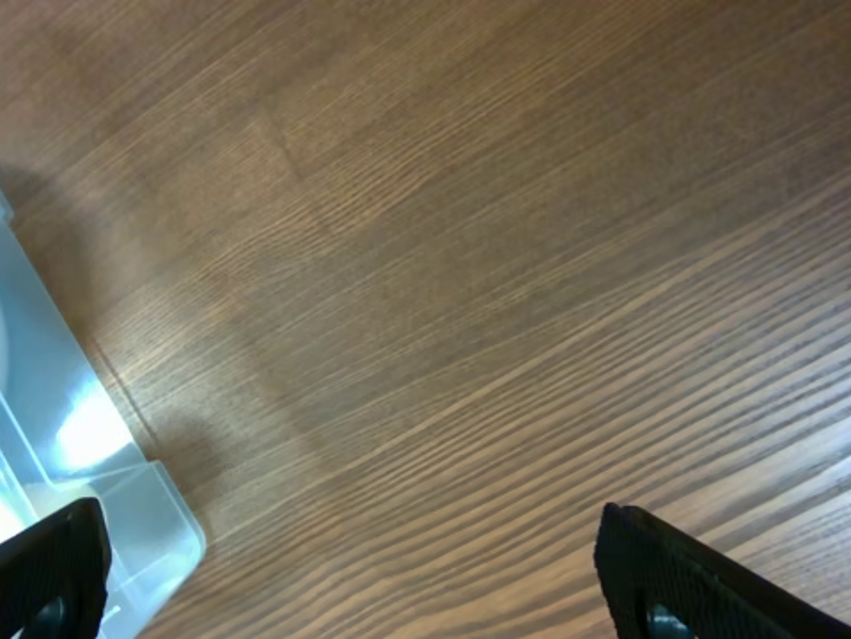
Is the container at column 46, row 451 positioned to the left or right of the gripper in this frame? left
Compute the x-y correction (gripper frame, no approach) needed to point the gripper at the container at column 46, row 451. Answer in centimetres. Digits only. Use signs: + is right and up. (-16.6, -11.3)
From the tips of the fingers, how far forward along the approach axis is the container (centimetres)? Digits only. 16.6
